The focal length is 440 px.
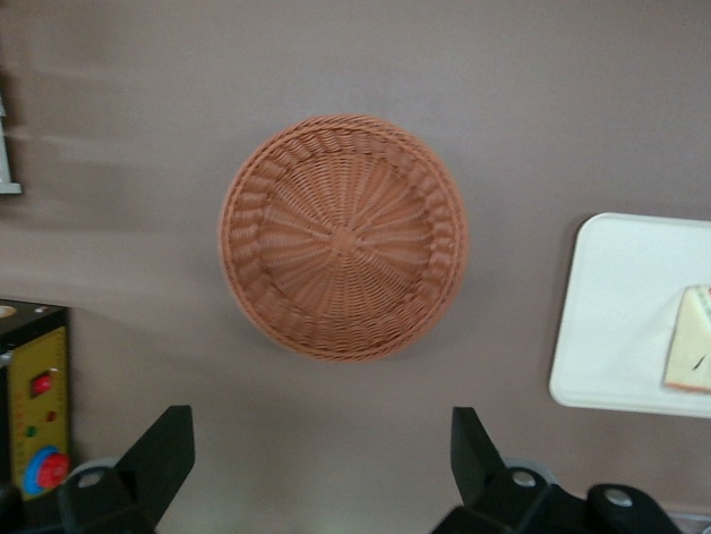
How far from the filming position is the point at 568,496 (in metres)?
0.105

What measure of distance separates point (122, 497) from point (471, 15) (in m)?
0.577

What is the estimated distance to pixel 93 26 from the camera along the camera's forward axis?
0.531 metres

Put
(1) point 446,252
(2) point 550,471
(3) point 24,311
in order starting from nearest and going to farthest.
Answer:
(1) point 446,252 < (3) point 24,311 < (2) point 550,471

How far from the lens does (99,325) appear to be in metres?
0.604

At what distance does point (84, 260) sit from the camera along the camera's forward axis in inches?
23.08

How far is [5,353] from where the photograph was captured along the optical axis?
49.1 centimetres

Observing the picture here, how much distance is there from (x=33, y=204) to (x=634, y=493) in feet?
2.270

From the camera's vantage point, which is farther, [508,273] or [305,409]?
[305,409]

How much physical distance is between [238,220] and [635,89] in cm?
50.6

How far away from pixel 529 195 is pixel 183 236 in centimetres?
44.9

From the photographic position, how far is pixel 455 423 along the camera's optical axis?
14.0 cm

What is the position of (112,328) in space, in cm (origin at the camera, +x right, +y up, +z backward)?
(-33.5, -8.4, -60.4)

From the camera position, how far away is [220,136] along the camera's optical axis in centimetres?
55.2

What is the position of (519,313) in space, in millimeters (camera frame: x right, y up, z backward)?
(219, -62, -586)

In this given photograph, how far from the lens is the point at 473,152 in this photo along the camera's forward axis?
0.547 metres

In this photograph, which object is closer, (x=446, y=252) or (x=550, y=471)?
(x=446, y=252)

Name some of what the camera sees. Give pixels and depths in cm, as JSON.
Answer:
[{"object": "tray", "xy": [617, 312], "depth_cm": 58.1}, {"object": "sandwich", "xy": [693, 355], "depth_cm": 55.4}, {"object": "basket", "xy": [343, 237], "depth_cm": 55.7}]
